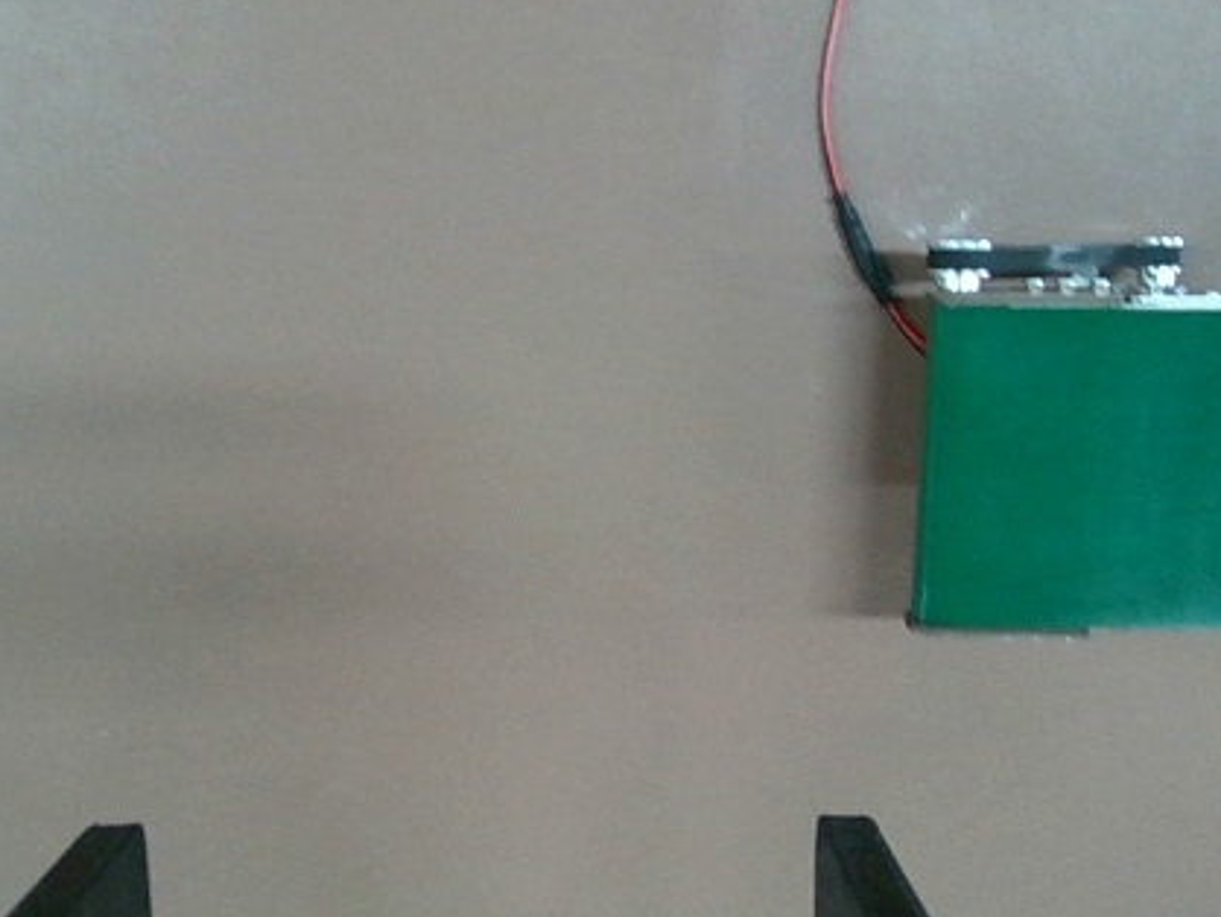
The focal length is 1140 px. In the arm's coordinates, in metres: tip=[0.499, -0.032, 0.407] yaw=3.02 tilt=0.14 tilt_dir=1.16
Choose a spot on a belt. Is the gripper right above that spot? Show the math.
Belt: pixel (1164, 465)
Where the gripper would land: (572, 362)
Gap right in the image ≈ 0.265 m
Gap up in the image ≈ -0.039 m
Image right, in the arm's axes = (cos(yaw), sin(yaw)) = (cos(3.02), sin(3.02)) = (-0.993, 0.121)
Image up, in the arm's axes = (-sin(yaw), cos(yaw)) = (-0.121, -0.993)
Move = gap right × image right + gap up × image up = 0.265 × (-0.993, 0.121) + (-0.039) × (-0.121, -0.993) = (-0.258, 0.071) m
Goal = tip + move = (0.499, -0.032) + (-0.258, 0.071) = (0.241, 0.039) m
Distance to move = √((-0.258)² + 0.071²) = 0.268 m
Lined up (within 0.02 m)? 0.268 ≥ 0.02, so no
